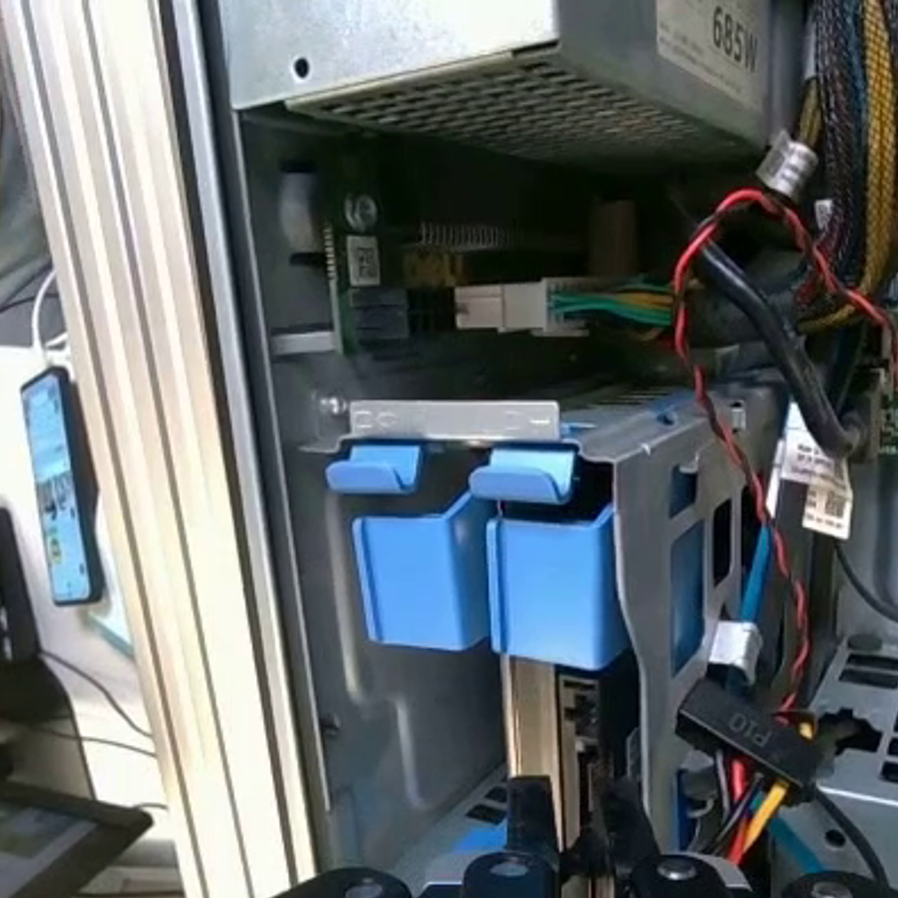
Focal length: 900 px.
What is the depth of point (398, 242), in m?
0.190
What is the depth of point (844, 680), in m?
0.262
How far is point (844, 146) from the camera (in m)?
0.183
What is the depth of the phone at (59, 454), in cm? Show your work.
Real span ≈ 16.2 cm
Endpoints: (47, 371), (83, 603)
Span in the image = √((83 - 47)² + (603 - 371)²) = 235 px
Distance = focal length × real span / span in the image = 900 × 16.2 / 235 = 62.0 cm
